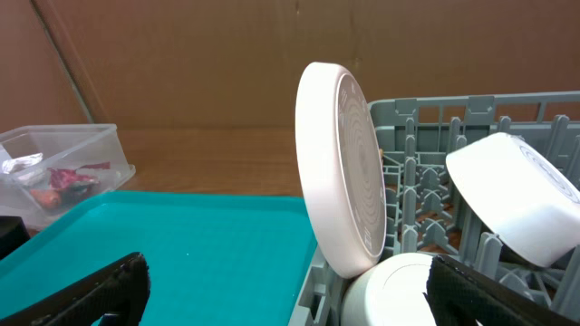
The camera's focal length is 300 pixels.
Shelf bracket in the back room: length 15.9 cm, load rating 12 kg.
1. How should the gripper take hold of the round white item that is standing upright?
Gently, by its edge
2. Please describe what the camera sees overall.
A grey rack on the right holds several round white items, one of them standing upright. A flat teal item lies to the left, with a clear plastic container of mixed things beyond it. Dark gripper fingers show at the bottom edge.
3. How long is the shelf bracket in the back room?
15.9 cm
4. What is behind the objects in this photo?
There is a plain brown surface behind them.
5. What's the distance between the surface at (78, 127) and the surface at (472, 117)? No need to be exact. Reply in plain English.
It comes to 71 centimeters.
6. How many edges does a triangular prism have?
Nine edges
